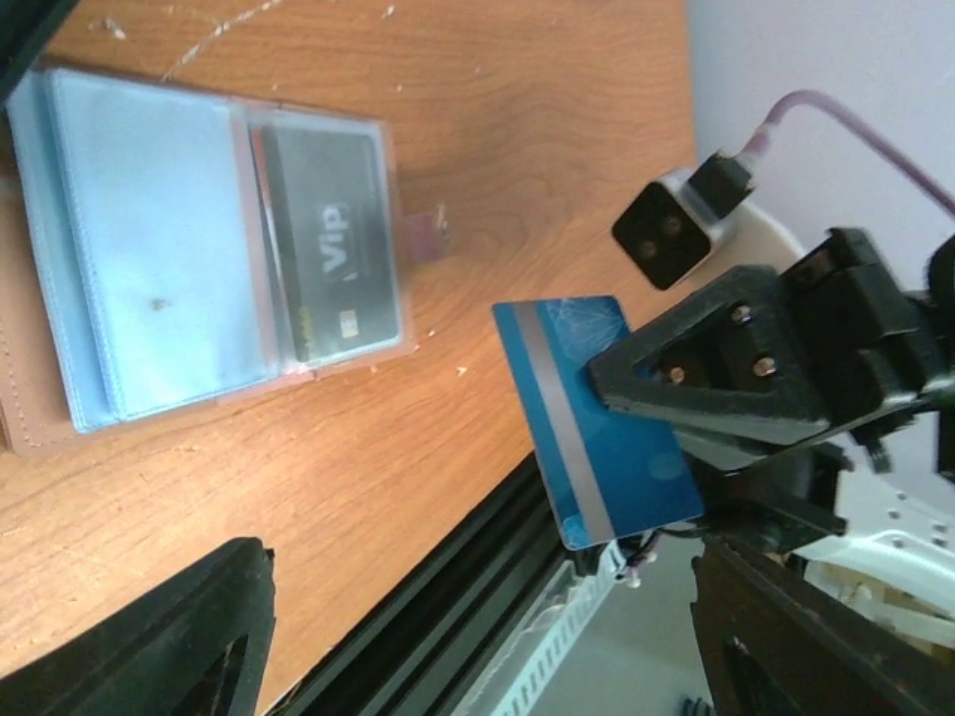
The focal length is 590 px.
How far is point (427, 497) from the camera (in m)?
0.297
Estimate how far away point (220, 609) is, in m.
0.080
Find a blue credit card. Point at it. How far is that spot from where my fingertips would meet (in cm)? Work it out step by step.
Where the fingertips would meet: pixel (480, 573), depth ~ 9.5 cm
Blue credit card: pixel (615, 470), depth ~ 18.6 cm
Ahead = object depth - fingertip depth = 18.6 - 9.5 = 9.1 cm
Right of the fingertips ~ 4.4 cm
Down from the fingertips ~ 0.0 cm
Straight-line distance = sqrt(ahead**2 + right**2 + down**2) = sqrt(9.1**2 + 4.4**2 + 0.0**2) = 10.1 cm
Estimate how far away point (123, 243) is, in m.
0.165
